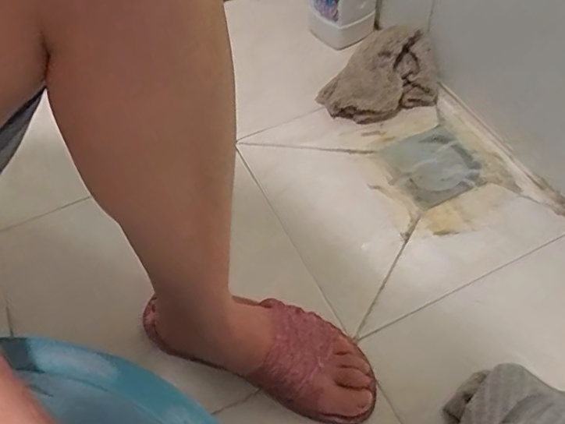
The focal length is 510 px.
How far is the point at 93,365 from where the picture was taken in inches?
11.42

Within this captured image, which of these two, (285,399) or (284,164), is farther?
(284,164)

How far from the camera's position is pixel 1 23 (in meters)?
0.192

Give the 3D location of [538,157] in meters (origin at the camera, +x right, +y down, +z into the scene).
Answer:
(0.272, -0.057, 0.545)

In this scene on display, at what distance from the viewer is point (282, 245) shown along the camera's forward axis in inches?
22.33

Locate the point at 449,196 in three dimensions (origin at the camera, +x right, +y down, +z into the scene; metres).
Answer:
(0.189, -0.017, 0.579)

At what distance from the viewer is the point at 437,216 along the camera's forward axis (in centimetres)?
57.0

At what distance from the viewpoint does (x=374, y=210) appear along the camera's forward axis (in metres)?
0.586

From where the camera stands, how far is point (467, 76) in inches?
22.98

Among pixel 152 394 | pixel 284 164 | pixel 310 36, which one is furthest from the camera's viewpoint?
pixel 310 36

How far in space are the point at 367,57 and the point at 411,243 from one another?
23.5 cm

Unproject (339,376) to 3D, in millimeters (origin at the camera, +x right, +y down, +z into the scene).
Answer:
(50, 145, 450)

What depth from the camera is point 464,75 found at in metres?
0.589

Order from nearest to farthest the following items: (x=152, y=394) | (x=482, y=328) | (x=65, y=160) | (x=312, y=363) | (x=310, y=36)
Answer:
(x=152, y=394) → (x=312, y=363) → (x=482, y=328) → (x=65, y=160) → (x=310, y=36)

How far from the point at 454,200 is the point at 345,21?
1.079 ft

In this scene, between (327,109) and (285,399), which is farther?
(327,109)

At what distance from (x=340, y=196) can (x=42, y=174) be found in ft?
1.116

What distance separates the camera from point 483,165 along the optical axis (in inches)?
23.73

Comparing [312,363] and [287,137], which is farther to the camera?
[287,137]

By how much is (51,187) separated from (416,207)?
16.23 inches

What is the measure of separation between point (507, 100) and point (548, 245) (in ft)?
0.515

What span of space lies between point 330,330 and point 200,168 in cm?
24.8

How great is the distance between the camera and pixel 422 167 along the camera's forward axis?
603 millimetres
